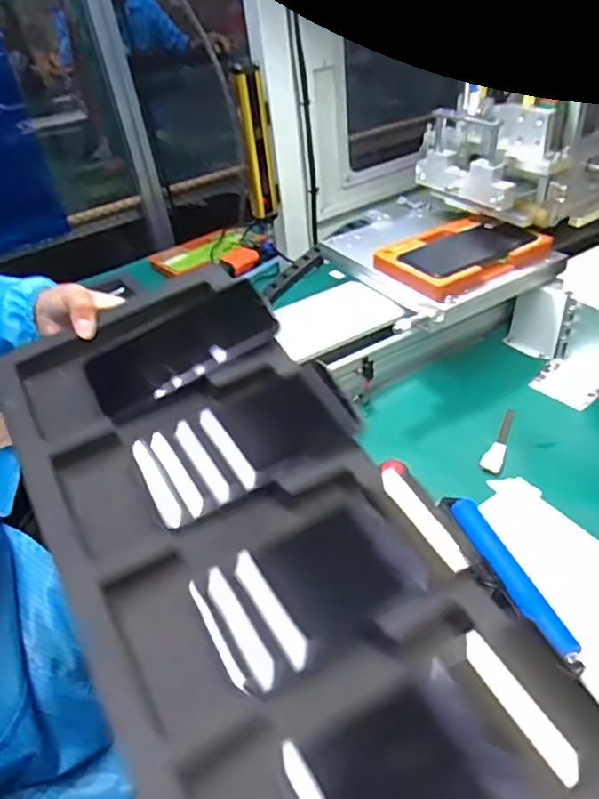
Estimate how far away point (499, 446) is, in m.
0.64
